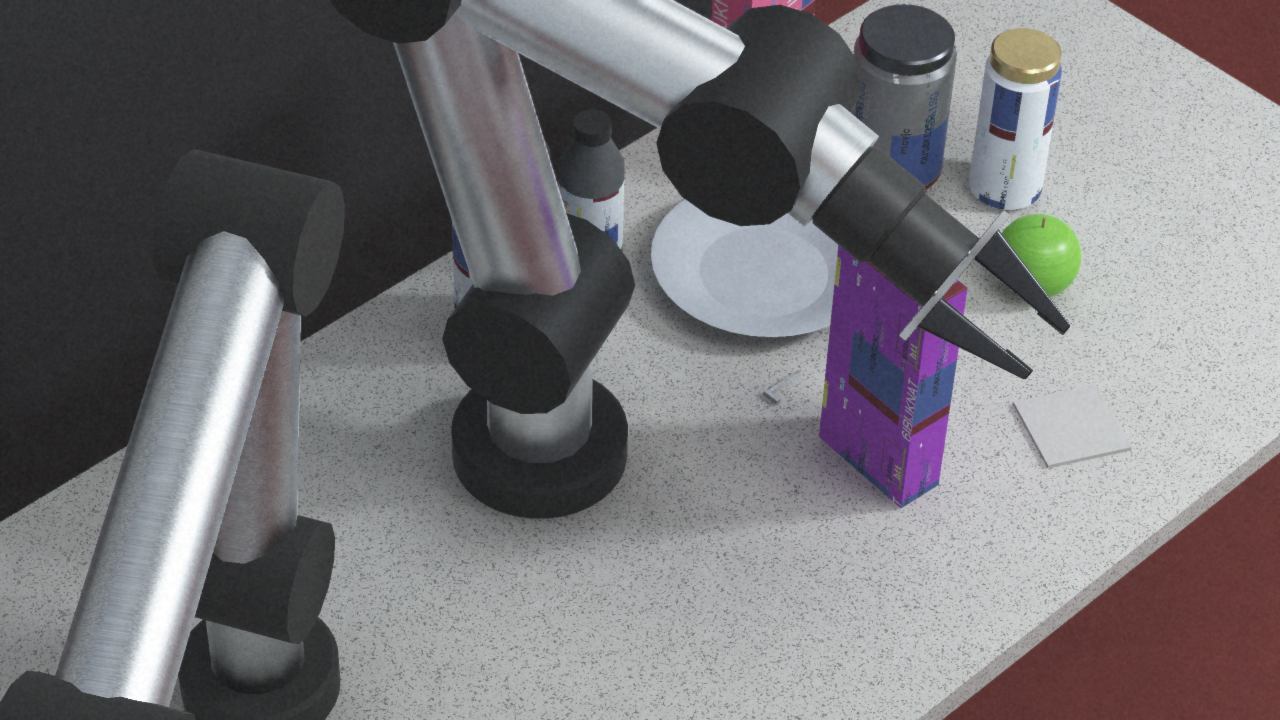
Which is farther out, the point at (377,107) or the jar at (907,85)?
the point at (377,107)
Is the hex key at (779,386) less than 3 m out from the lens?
yes
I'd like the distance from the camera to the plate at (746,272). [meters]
roughly 2.35 m
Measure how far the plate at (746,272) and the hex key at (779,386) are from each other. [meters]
roughly 0.13 m
